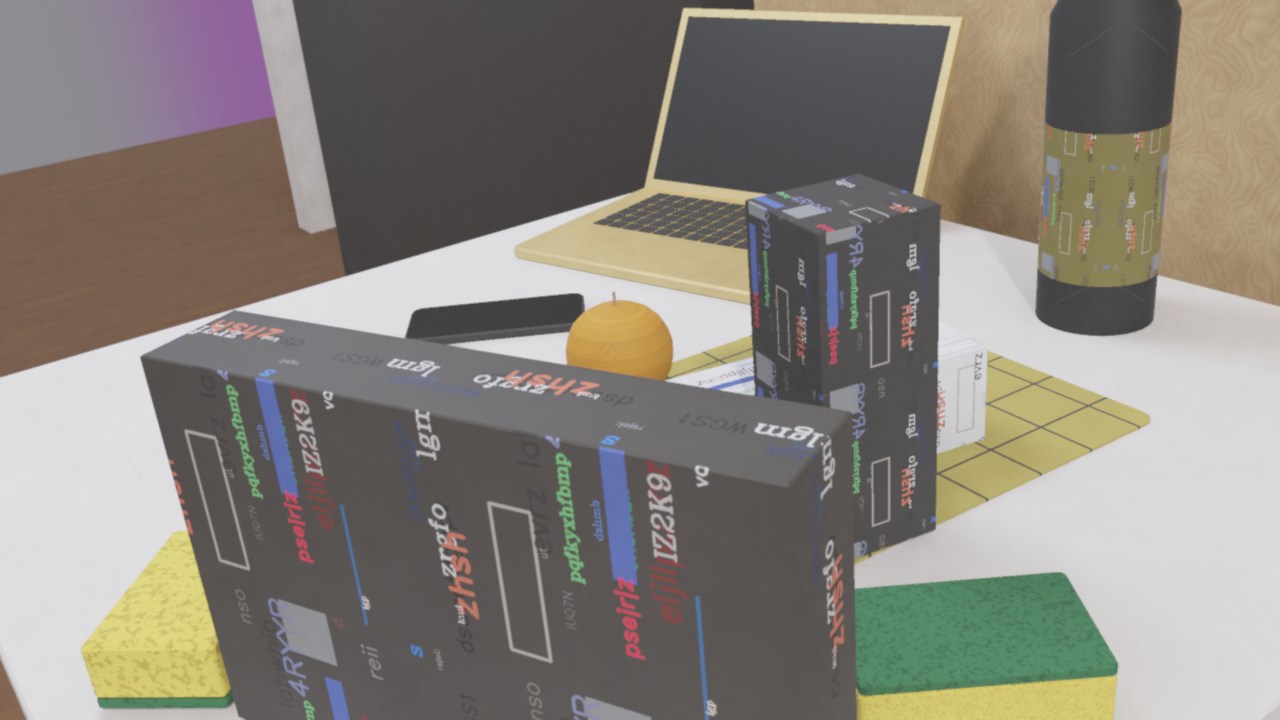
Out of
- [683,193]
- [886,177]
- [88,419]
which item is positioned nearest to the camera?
[88,419]

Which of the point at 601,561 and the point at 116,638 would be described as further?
the point at 116,638

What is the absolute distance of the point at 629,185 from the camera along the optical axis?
217.1cm

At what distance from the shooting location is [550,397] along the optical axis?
0.458 m

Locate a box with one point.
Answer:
[855, 334]

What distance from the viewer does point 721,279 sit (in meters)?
1.080

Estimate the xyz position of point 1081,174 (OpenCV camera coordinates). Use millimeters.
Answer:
(318, -134, 894)

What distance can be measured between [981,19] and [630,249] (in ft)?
1.308

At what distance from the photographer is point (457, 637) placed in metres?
0.499

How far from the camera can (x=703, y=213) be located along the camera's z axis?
1252mm

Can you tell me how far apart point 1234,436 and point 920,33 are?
55.0cm

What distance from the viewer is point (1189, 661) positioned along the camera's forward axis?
23.34 inches

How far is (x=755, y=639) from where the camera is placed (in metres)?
0.418

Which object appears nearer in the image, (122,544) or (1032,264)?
(122,544)

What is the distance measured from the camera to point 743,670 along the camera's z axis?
42.7 centimetres

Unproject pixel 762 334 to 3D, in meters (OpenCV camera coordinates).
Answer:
(0.068, -0.014, 0.685)

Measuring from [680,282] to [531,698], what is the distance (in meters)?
0.637

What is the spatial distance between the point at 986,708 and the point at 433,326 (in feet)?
2.054
